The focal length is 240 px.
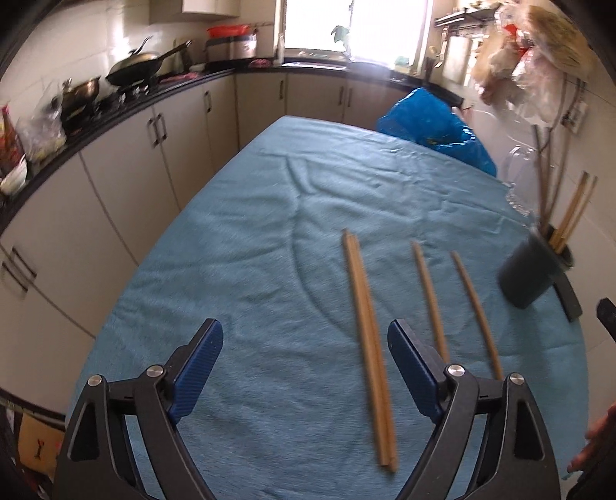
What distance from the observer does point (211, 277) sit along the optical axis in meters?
0.215

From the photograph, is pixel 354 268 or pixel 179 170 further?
pixel 179 170

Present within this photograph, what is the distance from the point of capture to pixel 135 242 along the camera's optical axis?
0.839m

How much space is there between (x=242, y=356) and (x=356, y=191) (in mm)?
265

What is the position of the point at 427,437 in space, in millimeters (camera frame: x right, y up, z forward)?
(99, -147, 132)

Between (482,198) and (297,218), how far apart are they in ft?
1.300

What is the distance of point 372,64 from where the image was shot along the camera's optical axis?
110.6cm

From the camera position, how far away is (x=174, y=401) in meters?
0.058

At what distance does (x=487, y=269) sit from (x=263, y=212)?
1.030 ft

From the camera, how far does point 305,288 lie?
0.718ft

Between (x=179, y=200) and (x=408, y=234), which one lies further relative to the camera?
(x=179, y=200)

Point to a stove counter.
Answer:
[115, 92]

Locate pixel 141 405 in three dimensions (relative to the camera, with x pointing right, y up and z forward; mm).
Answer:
(-50, -45, 49)

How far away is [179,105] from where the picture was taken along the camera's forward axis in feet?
2.730

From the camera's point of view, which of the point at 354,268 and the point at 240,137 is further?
the point at 240,137

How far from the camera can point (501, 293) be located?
0.232 m

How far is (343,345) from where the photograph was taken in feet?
0.610

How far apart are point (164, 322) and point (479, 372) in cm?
30.4
